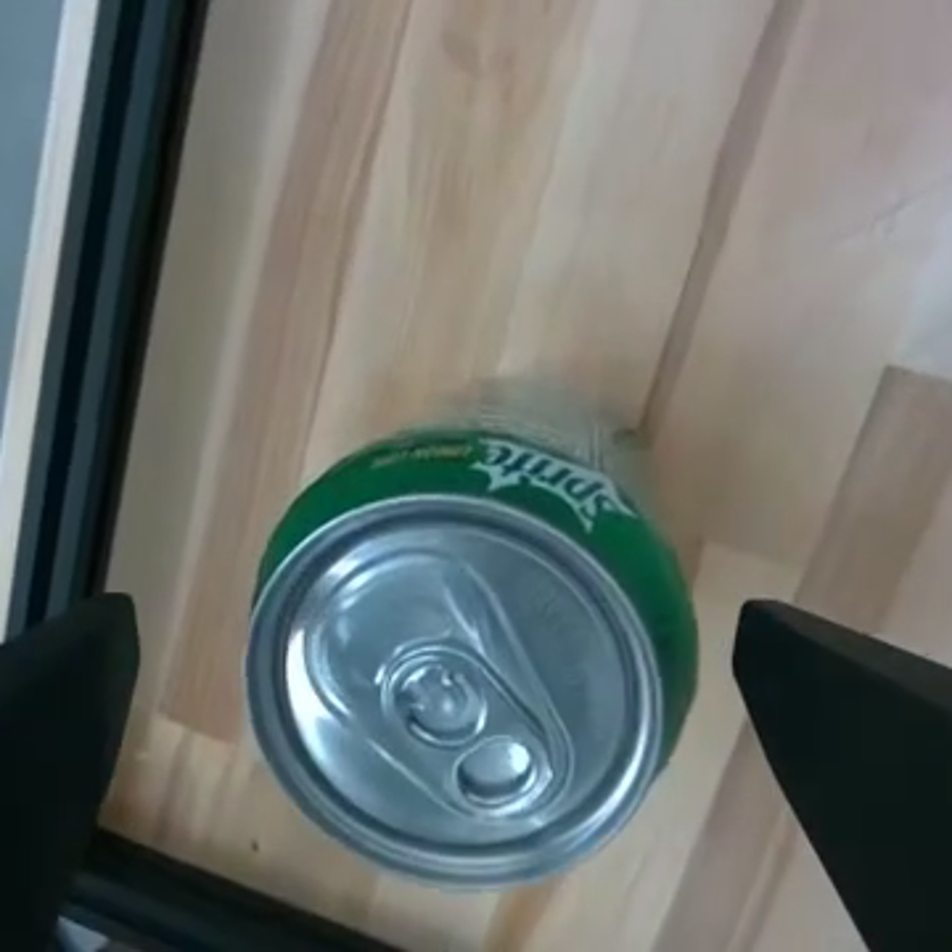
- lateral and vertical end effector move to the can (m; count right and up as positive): +0.003, -0.001
